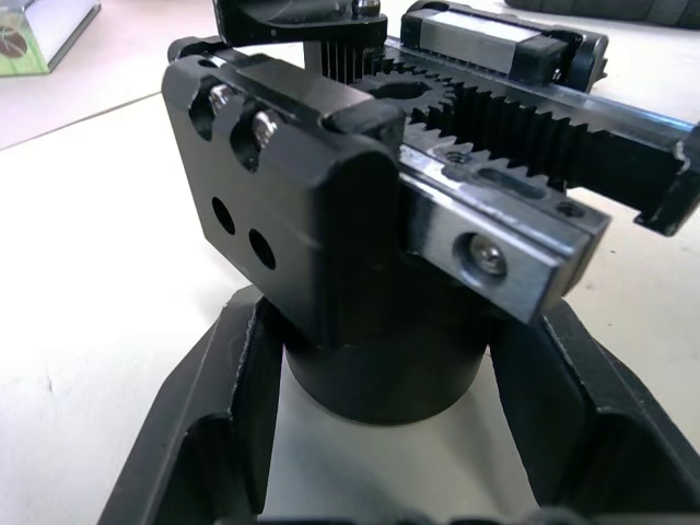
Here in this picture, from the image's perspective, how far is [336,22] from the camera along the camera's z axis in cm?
7.6

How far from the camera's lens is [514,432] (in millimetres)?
77

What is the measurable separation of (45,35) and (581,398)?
33.3 centimetres

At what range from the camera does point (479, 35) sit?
7.2 cm

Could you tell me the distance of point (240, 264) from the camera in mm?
71

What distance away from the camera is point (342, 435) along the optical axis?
94 mm

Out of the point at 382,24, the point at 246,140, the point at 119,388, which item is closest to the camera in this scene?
the point at 246,140

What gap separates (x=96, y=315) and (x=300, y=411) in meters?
0.067

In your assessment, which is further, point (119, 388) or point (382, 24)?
point (119, 388)

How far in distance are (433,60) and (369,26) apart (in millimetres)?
13

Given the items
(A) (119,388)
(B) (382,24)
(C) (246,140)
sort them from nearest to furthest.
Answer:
(C) (246,140), (B) (382,24), (A) (119,388)

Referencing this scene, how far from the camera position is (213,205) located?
69mm

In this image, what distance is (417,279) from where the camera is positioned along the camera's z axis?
61 millimetres

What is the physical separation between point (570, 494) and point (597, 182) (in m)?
0.047

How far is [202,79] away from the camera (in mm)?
62

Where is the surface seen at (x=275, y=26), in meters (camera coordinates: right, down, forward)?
(-0.012, -0.039, 0.072)

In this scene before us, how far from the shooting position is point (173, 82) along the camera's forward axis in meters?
0.066

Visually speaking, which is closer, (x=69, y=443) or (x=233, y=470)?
(x=233, y=470)

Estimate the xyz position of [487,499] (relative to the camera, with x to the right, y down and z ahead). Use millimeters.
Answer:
(28, 48, 85)

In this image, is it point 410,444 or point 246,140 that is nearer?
point 246,140

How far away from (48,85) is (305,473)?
0.875 feet

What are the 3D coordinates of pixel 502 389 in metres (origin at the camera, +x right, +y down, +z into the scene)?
(0.029, 0.025, 0.082)

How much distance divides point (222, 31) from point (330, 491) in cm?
8.8
